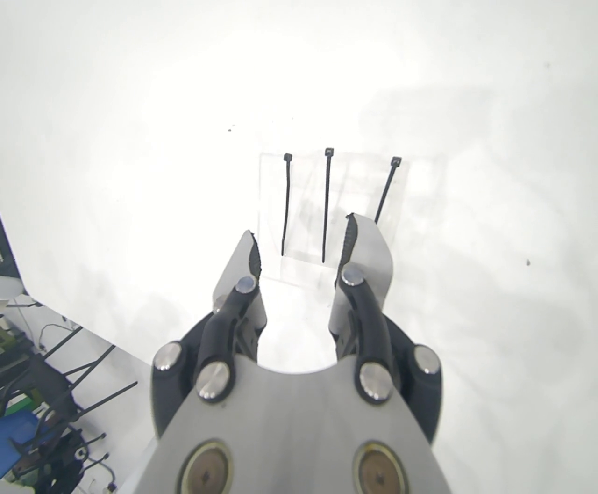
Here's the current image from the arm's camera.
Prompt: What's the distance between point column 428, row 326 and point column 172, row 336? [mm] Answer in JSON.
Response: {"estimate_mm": 341}

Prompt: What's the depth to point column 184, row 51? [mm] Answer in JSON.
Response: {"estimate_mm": 178}

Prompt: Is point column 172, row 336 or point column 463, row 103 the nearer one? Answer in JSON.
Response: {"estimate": "point column 463, row 103"}

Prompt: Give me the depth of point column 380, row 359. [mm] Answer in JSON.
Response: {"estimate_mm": 63}

